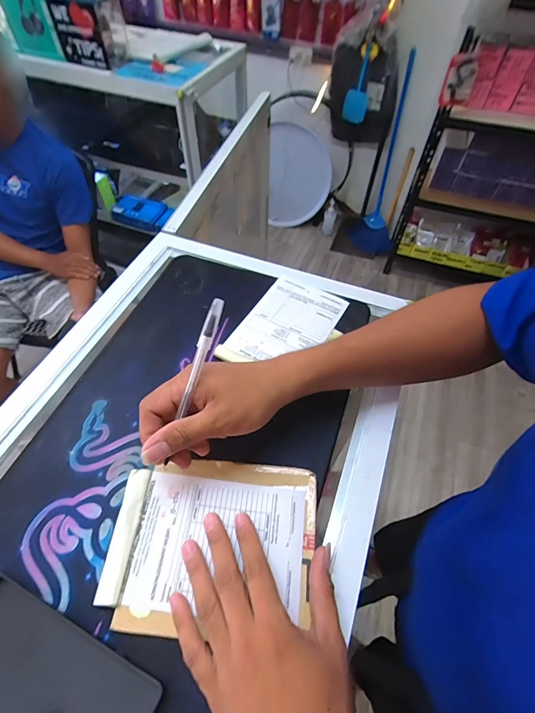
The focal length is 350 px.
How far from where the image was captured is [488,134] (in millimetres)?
1464

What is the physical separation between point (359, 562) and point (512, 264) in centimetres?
192.7

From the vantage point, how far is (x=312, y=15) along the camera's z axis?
1.328 meters

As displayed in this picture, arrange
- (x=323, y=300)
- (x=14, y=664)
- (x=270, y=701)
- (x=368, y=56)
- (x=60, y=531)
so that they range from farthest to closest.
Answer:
1. (x=368, y=56)
2. (x=323, y=300)
3. (x=60, y=531)
4. (x=14, y=664)
5. (x=270, y=701)

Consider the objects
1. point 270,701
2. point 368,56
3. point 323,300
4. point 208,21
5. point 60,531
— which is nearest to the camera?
point 270,701

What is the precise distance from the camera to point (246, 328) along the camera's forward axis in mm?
447

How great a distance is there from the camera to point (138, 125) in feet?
4.430

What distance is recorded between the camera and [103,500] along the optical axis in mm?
333

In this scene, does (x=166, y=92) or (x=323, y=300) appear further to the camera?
(x=166, y=92)

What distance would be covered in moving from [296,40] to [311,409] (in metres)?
1.737

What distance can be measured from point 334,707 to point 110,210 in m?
1.462

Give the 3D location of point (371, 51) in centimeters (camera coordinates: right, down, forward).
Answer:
(38.8, -114.1, 131.7)

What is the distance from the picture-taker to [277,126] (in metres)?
1.787

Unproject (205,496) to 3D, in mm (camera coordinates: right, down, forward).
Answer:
(-58, 132, 330)

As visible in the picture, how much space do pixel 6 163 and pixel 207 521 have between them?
1.192 meters

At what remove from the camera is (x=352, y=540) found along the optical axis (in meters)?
0.317

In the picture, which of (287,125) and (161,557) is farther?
(287,125)

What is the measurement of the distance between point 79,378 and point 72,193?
3.117 feet

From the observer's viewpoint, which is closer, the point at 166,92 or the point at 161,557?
the point at 161,557

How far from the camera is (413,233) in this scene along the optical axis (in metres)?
1.908

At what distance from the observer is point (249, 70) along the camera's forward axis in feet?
5.504

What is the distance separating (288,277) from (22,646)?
0.461 meters

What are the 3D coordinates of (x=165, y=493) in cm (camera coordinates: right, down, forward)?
(-9.5, 12.9, 33.0)
